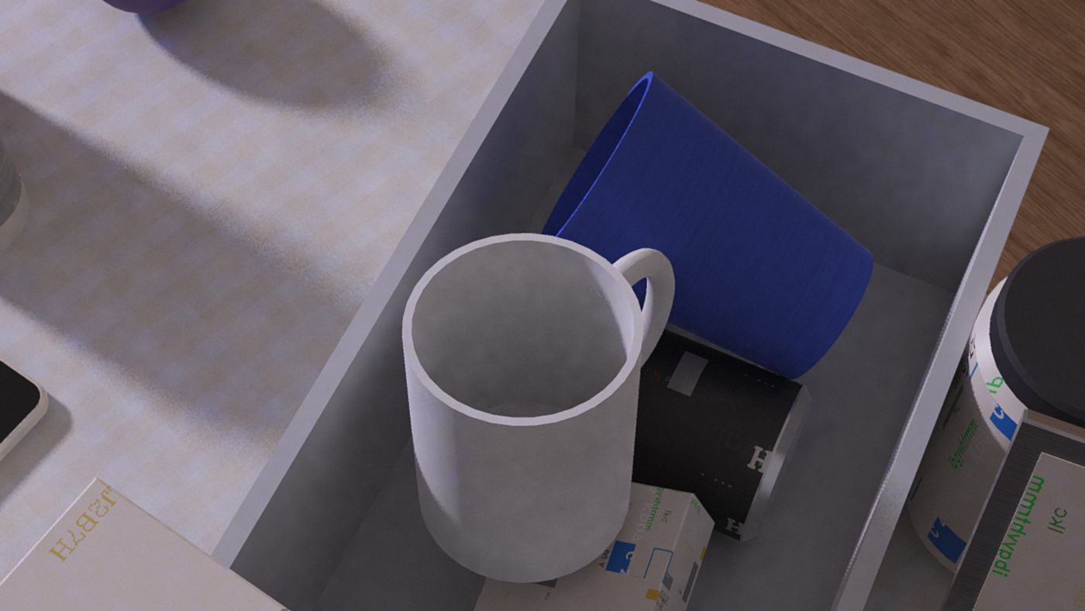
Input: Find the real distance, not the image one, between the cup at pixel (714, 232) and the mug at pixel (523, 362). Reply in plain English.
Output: The 3D distance between the cup at pixel (714, 232) and the mug at pixel (523, 362) comes to 85 millimetres.
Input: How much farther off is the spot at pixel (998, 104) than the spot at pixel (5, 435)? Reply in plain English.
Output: The difference in camera distance, the spot at pixel (998, 104) minus the spot at pixel (5, 435), is 1280 millimetres.
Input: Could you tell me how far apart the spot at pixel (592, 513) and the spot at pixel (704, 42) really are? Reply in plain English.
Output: Straight-line distance, the spot at pixel (592, 513) to the spot at pixel (704, 42): 209 millimetres.
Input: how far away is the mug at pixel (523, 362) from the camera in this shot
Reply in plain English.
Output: The scene depth at the mug at pixel (523, 362) is 637 millimetres.
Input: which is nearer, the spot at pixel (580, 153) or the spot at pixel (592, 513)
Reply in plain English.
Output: Of the spot at pixel (580, 153) and the spot at pixel (592, 513), the shallower in depth is the spot at pixel (592, 513).
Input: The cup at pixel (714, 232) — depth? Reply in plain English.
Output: The cup at pixel (714, 232) is at a depth of 630 millimetres.
